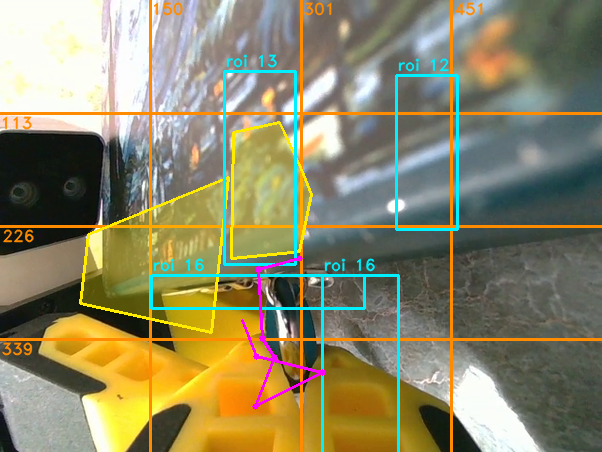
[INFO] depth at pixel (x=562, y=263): 77 mm
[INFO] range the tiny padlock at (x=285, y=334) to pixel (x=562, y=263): 61 mm
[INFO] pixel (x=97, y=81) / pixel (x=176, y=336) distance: 570 mm
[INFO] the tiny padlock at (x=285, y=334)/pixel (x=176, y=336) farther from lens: pixel (x=176, y=336)
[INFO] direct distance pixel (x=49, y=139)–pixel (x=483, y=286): 144 mm
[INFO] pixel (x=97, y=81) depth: 576 mm
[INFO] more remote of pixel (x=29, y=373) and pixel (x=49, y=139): pixel (x=49, y=139)
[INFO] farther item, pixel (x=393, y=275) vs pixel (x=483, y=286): pixel (x=393, y=275)
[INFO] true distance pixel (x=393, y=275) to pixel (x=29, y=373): 104 mm
